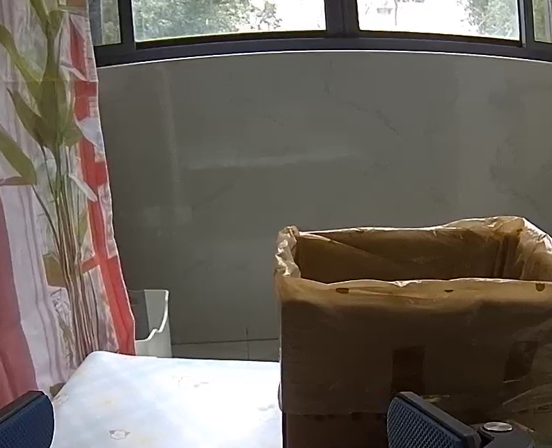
Is it more than 3.6ft from the camera to point (472, 394)? True or false? -> False
Guess how far point (550, 95) is from the lens. (in feet) -> Point (550, 95) sits 5.5ft from the camera.
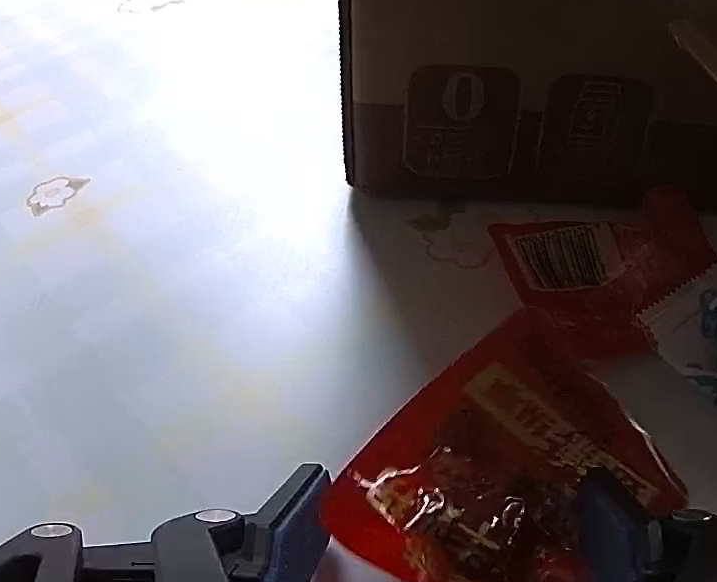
Is it more than 0.18ft from the camera to point (288, 569)? True or false? -> True
Guess how far point (489, 473) is from the lens. (in feet) -> Point (489, 473) sits 0.5ft from the camera.
